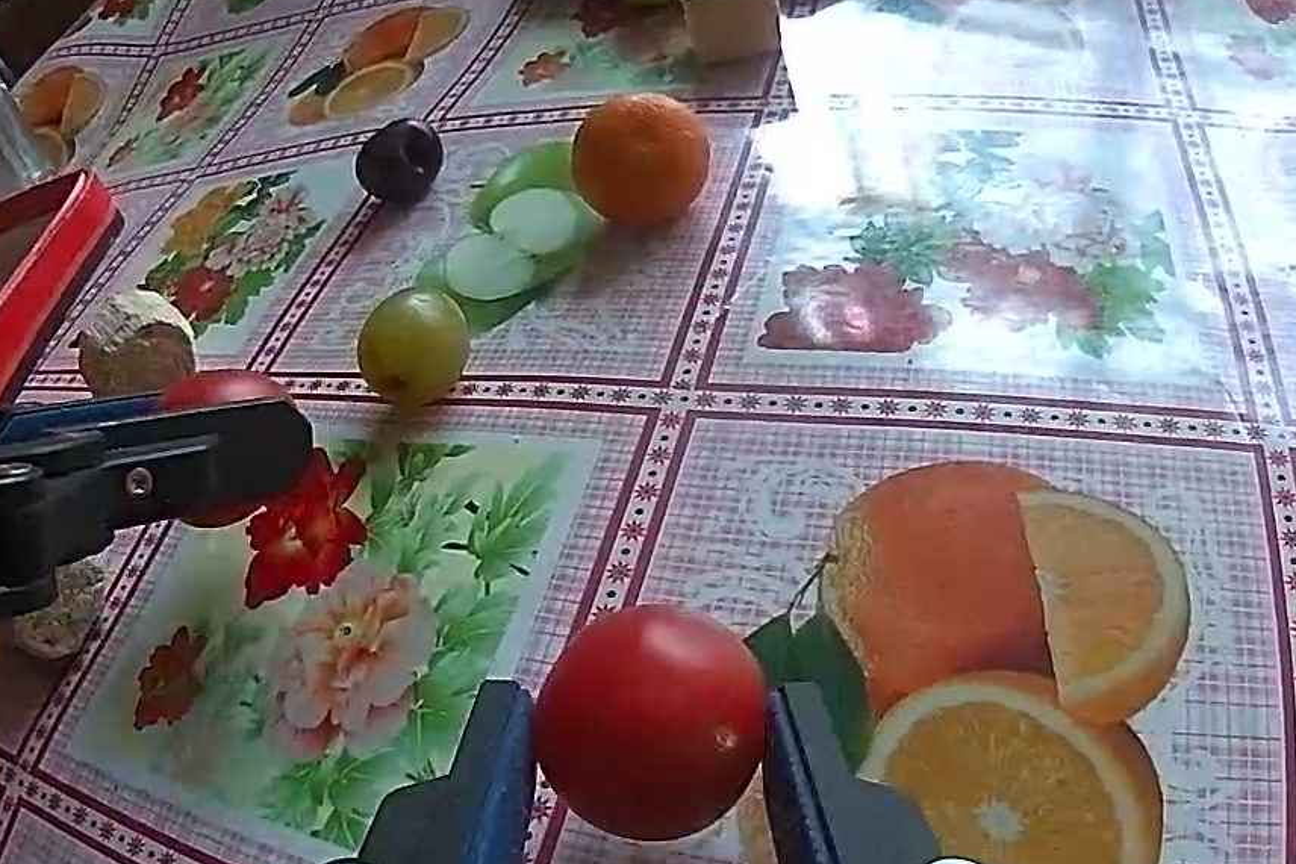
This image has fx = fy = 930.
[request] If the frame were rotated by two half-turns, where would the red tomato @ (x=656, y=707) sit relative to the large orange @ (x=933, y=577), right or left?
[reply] left
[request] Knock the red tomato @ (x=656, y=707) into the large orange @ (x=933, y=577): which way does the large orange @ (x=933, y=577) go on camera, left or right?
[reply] right
